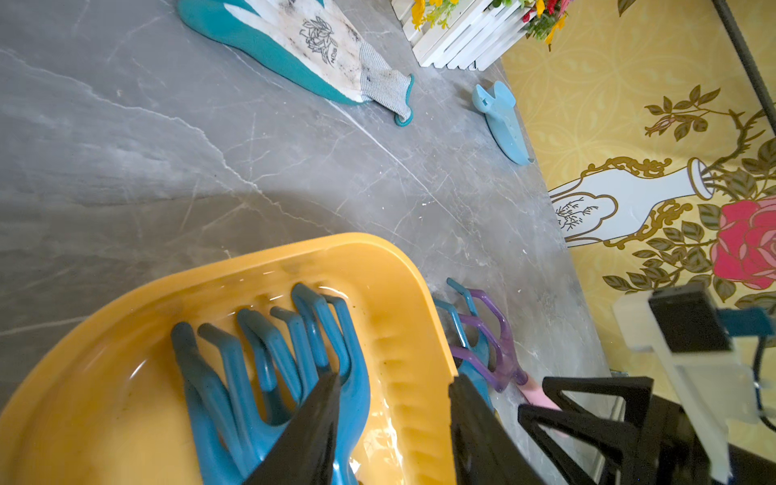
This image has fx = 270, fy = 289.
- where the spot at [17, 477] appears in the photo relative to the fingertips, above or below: Below.
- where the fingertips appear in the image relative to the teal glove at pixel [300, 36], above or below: Below.
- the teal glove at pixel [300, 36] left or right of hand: Left.
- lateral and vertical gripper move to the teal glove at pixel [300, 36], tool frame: Left 75mm and up 125mm.
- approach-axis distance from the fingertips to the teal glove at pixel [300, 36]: 212mm.
